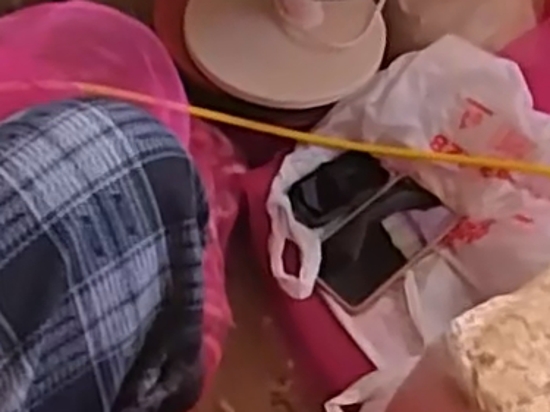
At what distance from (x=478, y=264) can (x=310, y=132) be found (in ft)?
0.72

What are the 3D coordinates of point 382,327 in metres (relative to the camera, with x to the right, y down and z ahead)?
(0.102, 0.116, 0.876)

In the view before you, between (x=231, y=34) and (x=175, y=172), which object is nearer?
(x=175, y=172)

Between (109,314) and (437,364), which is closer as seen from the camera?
(109,314)

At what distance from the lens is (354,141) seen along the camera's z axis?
96.0 cm

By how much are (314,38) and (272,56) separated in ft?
0.17

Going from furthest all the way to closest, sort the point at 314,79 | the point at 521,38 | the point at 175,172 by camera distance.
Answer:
the point at 521,38 > the point at 314,79 > the point at 175,172

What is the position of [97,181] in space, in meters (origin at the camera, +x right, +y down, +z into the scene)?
(-0.087, -0.012, 0.446)

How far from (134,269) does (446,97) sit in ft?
1.91

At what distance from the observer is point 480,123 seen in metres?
0.95

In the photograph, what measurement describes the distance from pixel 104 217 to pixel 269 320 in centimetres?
48.9

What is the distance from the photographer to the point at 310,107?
3.011 ft

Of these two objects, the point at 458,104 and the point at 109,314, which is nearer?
the point at 109,314

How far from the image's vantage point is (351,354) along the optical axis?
2.800ft

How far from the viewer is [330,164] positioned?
0.95m

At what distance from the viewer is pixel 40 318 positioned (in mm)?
421

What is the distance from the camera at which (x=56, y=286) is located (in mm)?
425

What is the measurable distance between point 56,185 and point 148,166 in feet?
0.16

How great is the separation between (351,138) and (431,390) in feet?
1.32

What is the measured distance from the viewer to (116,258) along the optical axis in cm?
44.9

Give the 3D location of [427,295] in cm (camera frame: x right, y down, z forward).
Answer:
(15.1, 8.8, 90.7)

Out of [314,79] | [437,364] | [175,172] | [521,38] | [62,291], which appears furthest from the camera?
[521,38]

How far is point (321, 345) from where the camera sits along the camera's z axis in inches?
33.74
